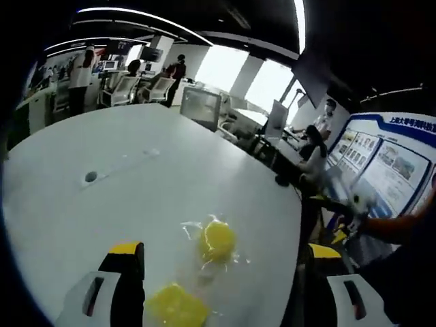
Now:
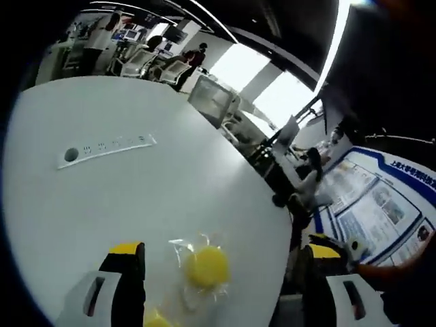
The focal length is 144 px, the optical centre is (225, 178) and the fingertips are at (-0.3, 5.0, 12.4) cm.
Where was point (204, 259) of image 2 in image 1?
[211, 234]
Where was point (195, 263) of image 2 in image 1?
[204, 238]
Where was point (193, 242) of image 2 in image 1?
[202, 221]
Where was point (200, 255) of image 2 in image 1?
[208, 230]
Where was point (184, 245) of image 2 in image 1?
[193, 225]
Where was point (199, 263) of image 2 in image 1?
[208, 238]
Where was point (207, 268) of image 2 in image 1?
[215, 240]
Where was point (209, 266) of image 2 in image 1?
[216, 238]
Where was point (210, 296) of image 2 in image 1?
[223, 266]
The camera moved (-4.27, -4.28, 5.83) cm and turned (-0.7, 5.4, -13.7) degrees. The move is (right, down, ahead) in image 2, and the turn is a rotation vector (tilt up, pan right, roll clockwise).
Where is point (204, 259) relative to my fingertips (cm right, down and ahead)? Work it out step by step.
Match in image 1: (211, 234)
Lens distortion: too large to triangulate
Estimated depth ≈ 21.6 cm
Right of the camera ≈ -3.7 cm
Down from the camera ≈ 13.8 cm
From the fingertips = (right, down, depth) - fingertips = (-3.7, 13.8, 21.6) - (-0.3, 5.0, 12.4) = (-3.4, 8.8, 9.2) cm
Would the fingertips close on that exact spot? no
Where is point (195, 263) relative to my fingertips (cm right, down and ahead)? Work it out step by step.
Match in image 1: (204, 238)
Lens distortion: too large to triangulate
Estimated depth ≈ 20.4 cm
Right of the camera ≈ -4.9 cm
Down from the camera ≈ 14.0 cm
From the fingertips = (right, down, depth) - fingertips = (-4.9, 14.0, 20.4) - (-0.3, 5.0, 12.4) = (-4.6, 9.0, 8.0) cm
Would the fingertips close on that exact spot? no
